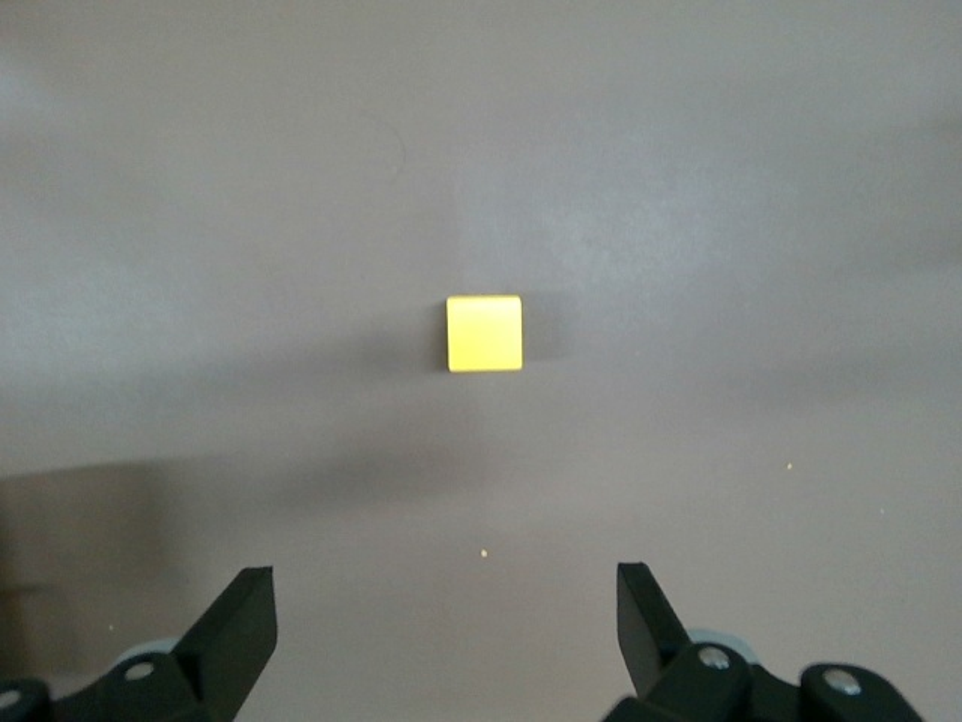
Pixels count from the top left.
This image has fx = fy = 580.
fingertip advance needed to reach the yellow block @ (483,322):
0.23 m
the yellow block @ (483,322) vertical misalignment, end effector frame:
0.06 m up
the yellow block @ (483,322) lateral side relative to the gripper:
right
